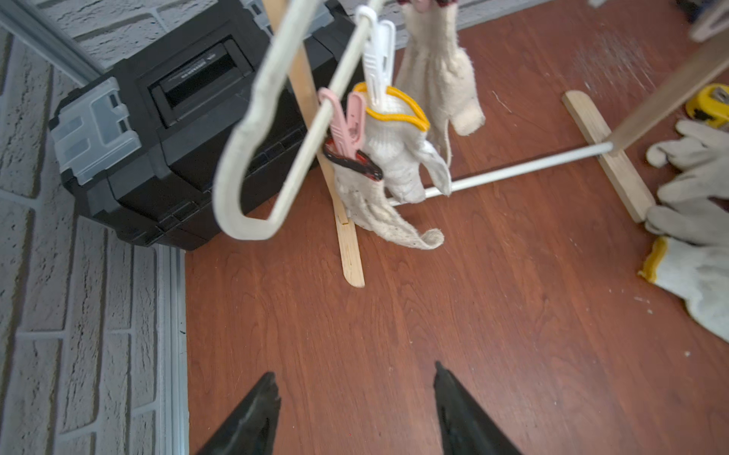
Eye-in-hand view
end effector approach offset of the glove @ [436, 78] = 194 millimeters
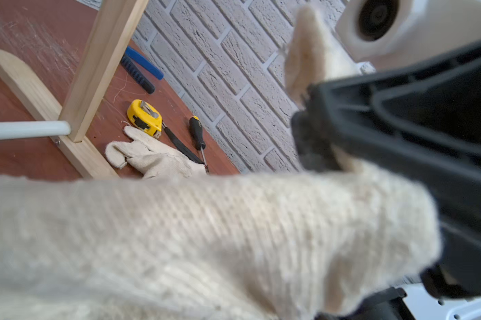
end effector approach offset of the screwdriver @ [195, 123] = 442 millimeters
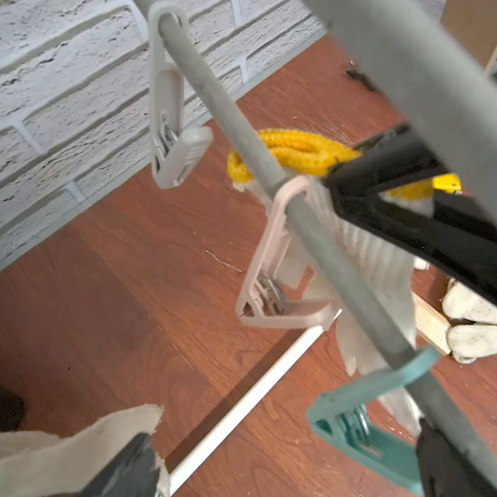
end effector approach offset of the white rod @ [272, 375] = 189 millimeters
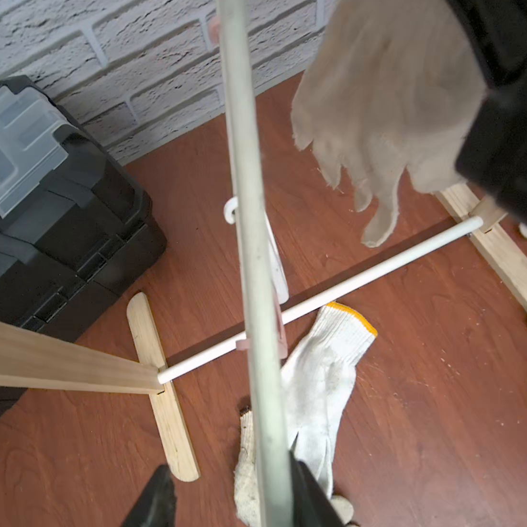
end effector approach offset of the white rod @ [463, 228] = 301 millimeters
